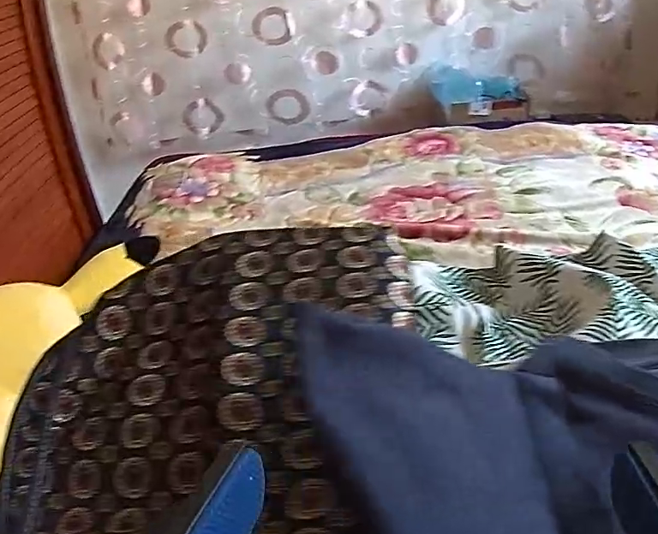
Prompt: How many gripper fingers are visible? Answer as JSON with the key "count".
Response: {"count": 2}

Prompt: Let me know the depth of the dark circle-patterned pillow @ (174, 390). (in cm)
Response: 20.0cm

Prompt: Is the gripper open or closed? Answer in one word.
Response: Open

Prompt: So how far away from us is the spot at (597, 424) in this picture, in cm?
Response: 23.0cm

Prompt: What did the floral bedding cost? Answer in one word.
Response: Unknown

